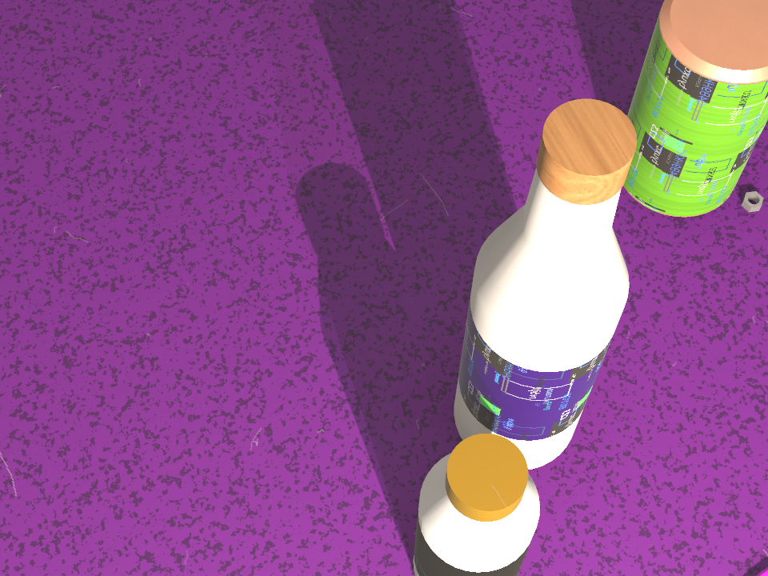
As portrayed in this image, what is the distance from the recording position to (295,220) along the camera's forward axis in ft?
2.070

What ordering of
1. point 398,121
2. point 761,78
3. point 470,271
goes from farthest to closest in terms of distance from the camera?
point 398,121
point 470,271
point 761,78

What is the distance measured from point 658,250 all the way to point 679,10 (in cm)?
13.5

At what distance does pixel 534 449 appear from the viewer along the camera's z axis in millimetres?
541

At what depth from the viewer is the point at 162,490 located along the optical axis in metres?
0.559

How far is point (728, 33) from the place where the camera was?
53.6cm

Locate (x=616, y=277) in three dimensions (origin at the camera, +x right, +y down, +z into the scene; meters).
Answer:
(0.086, -0.004, 0.436)

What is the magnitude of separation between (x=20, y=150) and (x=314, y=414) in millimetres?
228

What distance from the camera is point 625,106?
2.190 feet

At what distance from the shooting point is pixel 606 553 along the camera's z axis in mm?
546

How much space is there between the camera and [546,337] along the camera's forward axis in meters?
0.440

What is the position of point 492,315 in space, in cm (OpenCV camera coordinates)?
(4.1, 1.0, 44.8)

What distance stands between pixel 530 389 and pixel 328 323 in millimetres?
152

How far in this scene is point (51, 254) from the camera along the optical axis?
2.035 ft

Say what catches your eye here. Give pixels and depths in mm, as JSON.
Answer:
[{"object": "nut", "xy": [754, 198], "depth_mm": 636}]

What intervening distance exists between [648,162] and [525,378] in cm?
18.2

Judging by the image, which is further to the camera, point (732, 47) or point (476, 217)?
point (476, 217)

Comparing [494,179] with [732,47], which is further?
[494,179]
